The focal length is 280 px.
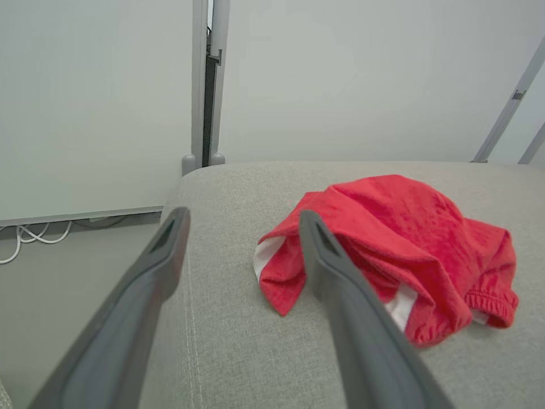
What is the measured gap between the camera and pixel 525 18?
82.9 cm

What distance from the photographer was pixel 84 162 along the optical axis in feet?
2.06

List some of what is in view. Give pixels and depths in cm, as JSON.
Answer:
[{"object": "grey seat", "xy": [238, 341], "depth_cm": 22.8}]

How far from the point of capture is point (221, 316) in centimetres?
24.7

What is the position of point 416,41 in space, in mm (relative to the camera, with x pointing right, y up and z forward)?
(387, 439, 758)

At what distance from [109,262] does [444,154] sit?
1.19m

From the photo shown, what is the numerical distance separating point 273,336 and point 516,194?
550mm

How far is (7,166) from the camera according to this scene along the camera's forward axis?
56.4 centimetres

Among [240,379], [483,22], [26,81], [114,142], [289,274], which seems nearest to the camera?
[240,379]

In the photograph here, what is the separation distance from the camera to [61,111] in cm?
54.9

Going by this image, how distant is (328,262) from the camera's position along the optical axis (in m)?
0.08

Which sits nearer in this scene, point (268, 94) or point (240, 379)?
point (240, 379)

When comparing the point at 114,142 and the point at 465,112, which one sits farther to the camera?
the point at 465,112

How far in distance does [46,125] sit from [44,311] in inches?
16.02

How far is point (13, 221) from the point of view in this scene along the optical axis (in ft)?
2.10

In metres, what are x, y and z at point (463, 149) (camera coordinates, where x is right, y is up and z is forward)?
(0.731, 0.213, 1.108)

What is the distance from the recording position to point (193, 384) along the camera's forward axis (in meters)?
0.21

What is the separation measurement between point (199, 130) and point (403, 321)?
63.2 centimetres
